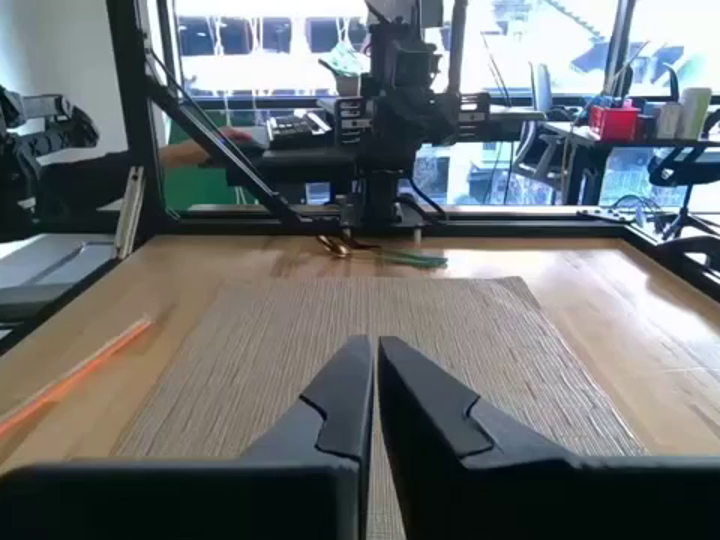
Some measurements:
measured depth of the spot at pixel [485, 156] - 335 centimeters
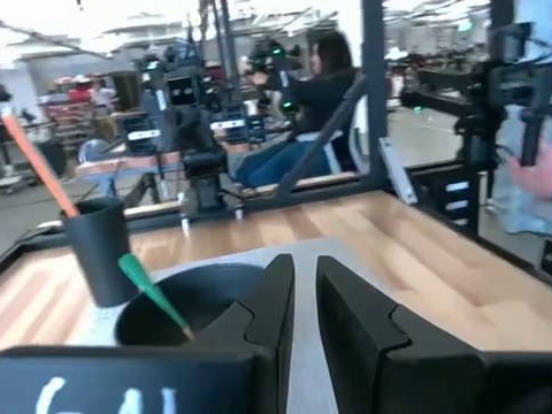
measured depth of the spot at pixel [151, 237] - 73 centimeters
